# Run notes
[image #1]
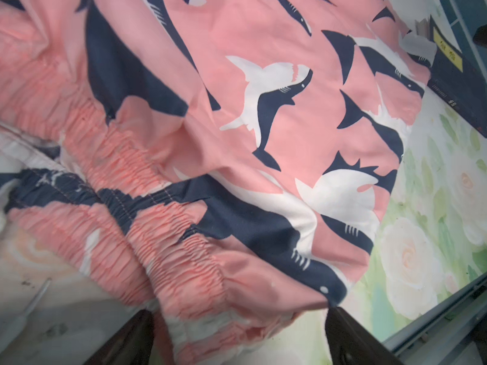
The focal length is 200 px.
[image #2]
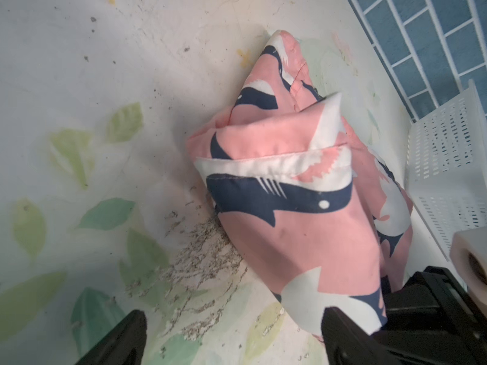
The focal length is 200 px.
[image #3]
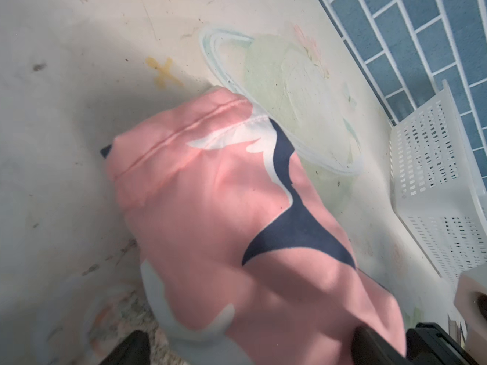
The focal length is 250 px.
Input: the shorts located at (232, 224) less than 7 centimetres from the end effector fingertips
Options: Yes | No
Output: Yes
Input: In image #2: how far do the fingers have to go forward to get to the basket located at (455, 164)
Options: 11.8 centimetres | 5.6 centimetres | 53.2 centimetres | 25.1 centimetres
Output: 25.1 centimetres
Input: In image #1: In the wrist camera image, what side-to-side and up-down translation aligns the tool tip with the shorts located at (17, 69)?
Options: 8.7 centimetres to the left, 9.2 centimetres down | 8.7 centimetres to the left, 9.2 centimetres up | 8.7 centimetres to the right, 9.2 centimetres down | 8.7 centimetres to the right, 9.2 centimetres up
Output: 8.7 centimetres to the left, 9.2 centimetres up
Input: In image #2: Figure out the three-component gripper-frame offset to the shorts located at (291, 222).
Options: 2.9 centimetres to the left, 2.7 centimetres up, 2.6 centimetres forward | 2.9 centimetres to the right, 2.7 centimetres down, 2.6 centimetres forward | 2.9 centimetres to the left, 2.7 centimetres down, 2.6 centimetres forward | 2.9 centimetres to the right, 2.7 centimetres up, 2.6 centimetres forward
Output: 2.9 centimetres to the right, 2.7 centimetres up, 2.6 centimetres forward
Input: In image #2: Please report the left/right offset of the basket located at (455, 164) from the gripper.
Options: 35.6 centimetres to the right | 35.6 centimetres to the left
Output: 35.6 centimetres to the right
